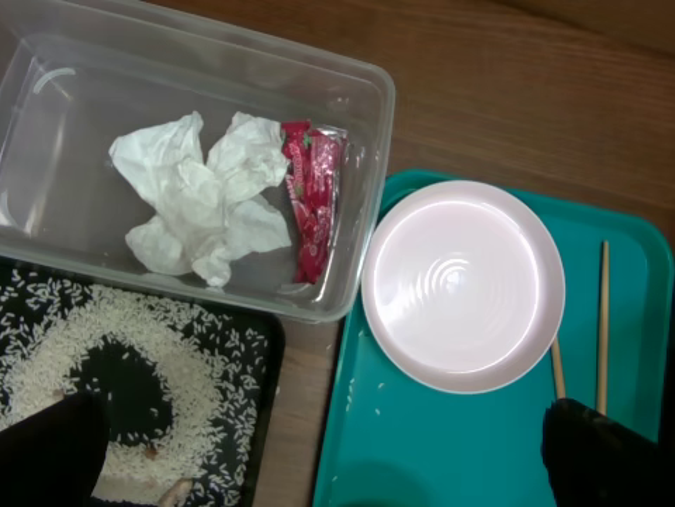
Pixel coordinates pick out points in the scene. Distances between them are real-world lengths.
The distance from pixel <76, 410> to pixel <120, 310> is 32.4 cm.
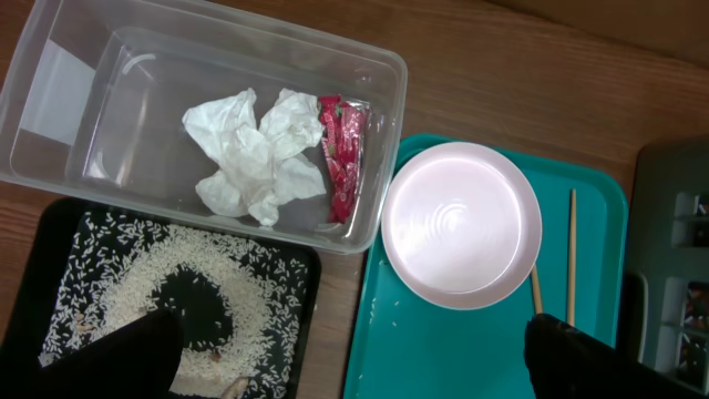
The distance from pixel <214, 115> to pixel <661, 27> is 54.5 cm.
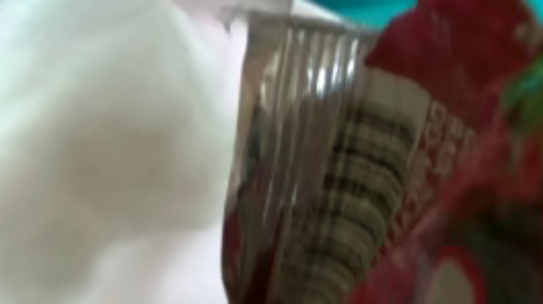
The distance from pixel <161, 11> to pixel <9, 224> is 6.5 cm.
